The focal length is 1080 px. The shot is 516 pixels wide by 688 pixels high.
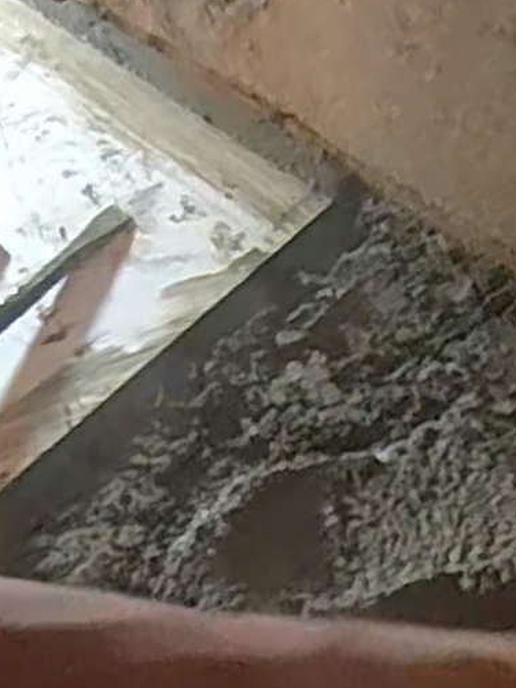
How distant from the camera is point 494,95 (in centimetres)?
68.4

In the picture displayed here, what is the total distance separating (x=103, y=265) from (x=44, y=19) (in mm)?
300

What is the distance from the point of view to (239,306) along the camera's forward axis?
0.767 meters

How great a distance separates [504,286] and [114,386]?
0.931ft

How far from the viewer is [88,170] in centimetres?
83.0

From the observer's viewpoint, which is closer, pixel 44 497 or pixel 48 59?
pixel 44 497

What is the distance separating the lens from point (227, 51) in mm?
847

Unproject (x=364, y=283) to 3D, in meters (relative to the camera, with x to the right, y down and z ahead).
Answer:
(0.076, -0.044, 0.783)

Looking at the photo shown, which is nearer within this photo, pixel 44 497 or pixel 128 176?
pixel 44 497

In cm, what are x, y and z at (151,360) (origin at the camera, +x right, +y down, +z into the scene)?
(-7.3, 1.1, 73.4)

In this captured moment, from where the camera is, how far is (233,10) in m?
0.807

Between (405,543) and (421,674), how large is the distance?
0.281m

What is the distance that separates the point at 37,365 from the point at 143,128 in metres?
0.235

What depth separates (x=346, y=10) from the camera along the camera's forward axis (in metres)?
0.724

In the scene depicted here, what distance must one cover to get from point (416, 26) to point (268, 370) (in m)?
0.245

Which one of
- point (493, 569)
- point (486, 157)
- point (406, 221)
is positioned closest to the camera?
point (493, 569)

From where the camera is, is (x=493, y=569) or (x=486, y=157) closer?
(x=493, y=569)

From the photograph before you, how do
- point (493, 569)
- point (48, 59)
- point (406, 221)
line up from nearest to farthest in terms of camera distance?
point (493, 569) < point (406, 221) < point (48, 59)

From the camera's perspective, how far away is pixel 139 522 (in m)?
0.681

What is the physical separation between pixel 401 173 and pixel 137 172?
0.200m

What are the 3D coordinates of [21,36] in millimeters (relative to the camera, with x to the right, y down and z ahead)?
(-209, -272, 924)

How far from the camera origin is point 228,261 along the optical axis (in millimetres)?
780

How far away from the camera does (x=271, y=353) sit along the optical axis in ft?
2.447
